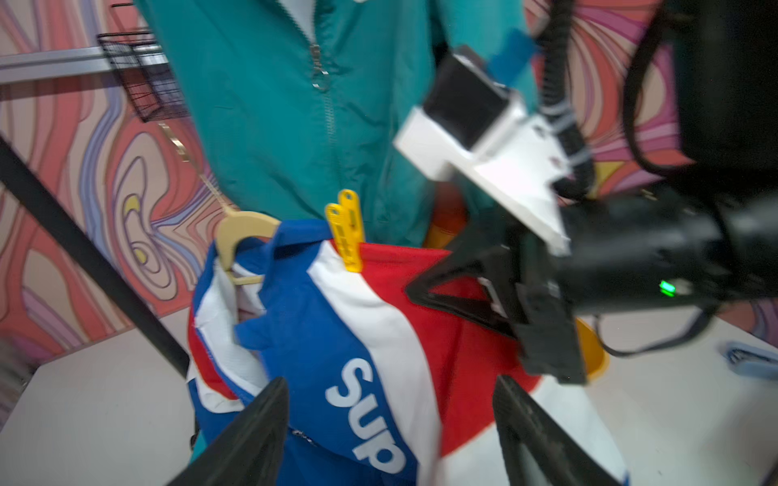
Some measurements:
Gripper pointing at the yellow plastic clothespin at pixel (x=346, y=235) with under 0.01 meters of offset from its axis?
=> No
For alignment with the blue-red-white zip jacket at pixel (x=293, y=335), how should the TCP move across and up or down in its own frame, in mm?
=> left 78, down 76
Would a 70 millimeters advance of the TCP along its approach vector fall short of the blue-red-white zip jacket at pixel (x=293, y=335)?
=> Yes
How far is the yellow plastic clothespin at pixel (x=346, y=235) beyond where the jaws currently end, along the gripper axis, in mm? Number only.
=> 112
